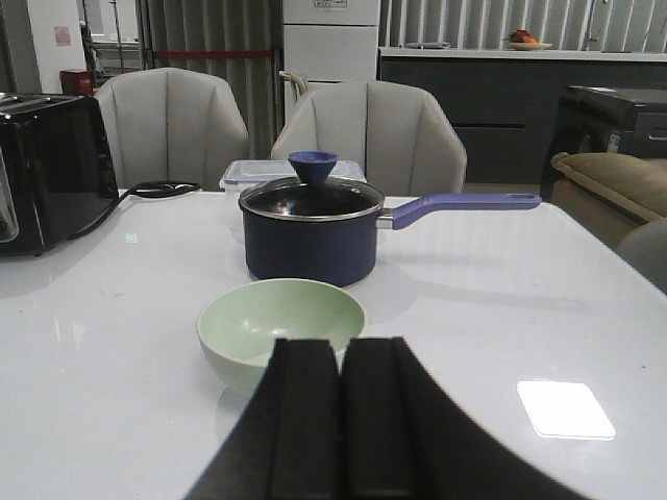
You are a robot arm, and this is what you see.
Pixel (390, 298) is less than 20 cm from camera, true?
No.

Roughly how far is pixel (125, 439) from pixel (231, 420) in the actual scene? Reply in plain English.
The distance from pixel (125, 439) to pixel (231, 420) is 7.4 cm.

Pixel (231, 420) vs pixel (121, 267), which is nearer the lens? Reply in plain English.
Out of pixel (231, 420) and pixel (121, 267), closest to the camera is pixel (231, 420).

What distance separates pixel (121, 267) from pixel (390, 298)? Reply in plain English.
The real-world distance between pixel (121, 267) and pixel (390, 298) is approximately 32.9 cm.

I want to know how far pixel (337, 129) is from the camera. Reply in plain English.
Along the camera's viewing axis, pixel (337, 129) is 134.3 cm out.

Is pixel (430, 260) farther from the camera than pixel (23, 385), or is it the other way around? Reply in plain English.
Comparing pixel (430, 260) with pixel (23, 385), the object at greater depth is pixel (430, 260).

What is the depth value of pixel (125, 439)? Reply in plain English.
The distance between the lens and pixel (125, 439) is 36.5 cm.

